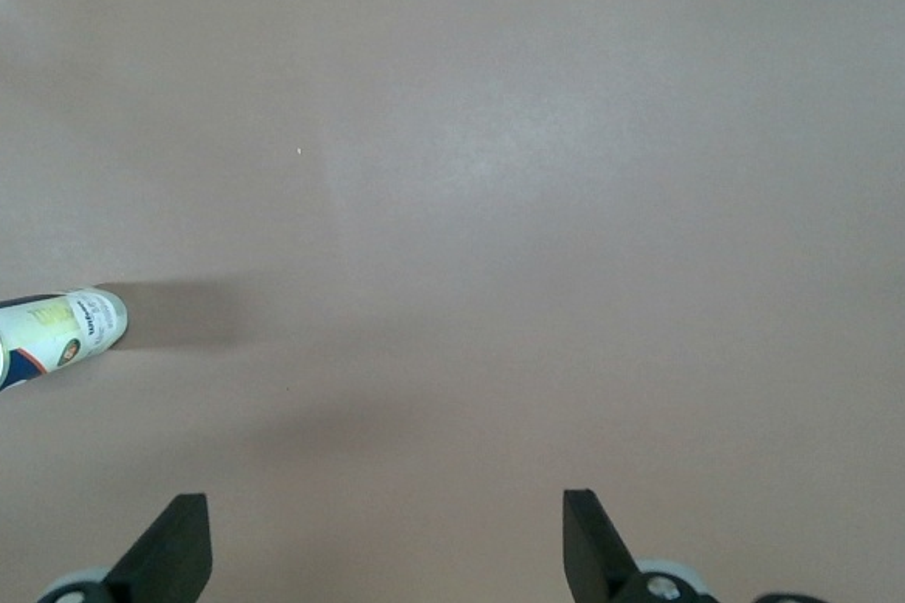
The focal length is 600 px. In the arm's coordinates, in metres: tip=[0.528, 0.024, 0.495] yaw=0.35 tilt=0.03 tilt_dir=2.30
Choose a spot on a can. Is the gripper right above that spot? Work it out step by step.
Can: pixel (22, 343)
Spot straight below the gripper: (418, 298)
Offset right in the image ≈ -0.311 m
Offset up in the image ≈ -0.012 m
Image right, in the arm's axes = (cos(yaw), sin(yaw)) = (cos(0.35), sin(0.35)) = (0.939, 0.343)
Image up, in the arm's axes = (-sin(yaw), cos(yaw)) = (-0.343, 0.939)
Move = offset right · image right + offset up · image up = -0.311 · (0.939, 0.343) + (-0.012) · (-0.343, 0.939) = (-0.288, -0.118) m
New position = tip + move = (0.528, 0.024) + (-0.288, -0.118) = (0.240, -0.094) m
Length of the move = √((-0.288)² + (-0.118)²) = 0.311 m
Lined up (within 0.02 m)? 0.311 ≥ 0.02, so no
